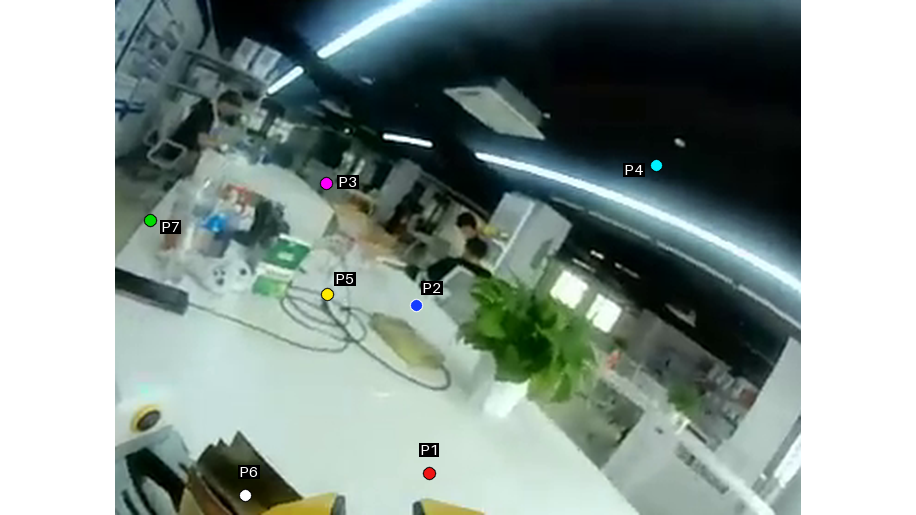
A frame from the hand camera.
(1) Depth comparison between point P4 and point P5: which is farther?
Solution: point P4
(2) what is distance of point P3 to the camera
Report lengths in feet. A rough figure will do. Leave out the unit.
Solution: 18
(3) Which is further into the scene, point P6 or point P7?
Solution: point P7
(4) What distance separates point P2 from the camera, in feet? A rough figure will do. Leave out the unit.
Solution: 5
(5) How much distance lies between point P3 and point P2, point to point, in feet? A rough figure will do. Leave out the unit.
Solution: 15
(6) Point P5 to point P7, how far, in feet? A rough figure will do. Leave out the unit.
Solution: 2
